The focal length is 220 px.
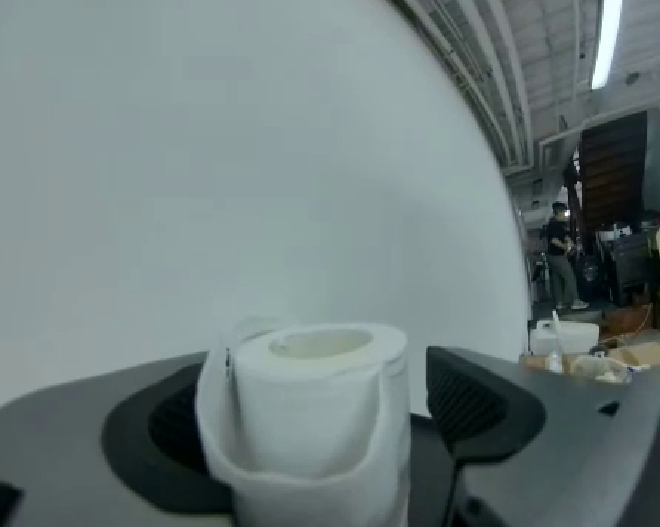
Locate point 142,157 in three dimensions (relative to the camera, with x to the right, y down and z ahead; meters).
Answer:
(-0.084, -0.045, 0.075)

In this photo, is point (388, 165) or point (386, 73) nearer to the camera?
point (388, 165)

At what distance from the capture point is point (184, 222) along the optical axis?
8.8cm

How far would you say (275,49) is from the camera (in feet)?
0.431

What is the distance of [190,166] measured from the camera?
90 mm

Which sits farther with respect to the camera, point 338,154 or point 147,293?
point 338,154

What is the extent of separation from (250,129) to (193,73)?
0.049m

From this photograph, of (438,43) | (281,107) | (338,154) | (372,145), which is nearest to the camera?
(281,107)

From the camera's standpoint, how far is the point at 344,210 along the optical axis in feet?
0.524

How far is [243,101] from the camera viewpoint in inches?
4.38

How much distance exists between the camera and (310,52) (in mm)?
158

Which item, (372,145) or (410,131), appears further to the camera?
(410,131)

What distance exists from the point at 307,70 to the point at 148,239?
7.23 inches

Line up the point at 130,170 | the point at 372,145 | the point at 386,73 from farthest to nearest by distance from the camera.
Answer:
the point at 386,73, the point at 372,145, the point at 130,170

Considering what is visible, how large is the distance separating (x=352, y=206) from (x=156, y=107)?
0.463ft

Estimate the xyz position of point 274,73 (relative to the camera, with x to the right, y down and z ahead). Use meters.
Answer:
(-0.042, -0.140, 0.129)

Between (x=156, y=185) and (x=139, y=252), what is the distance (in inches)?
1.18

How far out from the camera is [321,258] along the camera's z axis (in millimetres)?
141

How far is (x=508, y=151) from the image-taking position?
2.033 m

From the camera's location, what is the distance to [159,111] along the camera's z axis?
0.079 meters

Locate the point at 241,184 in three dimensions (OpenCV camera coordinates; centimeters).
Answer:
(-4.7, -4.1, 10.8)

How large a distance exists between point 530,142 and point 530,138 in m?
0.105

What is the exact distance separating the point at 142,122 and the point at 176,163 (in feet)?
0.091
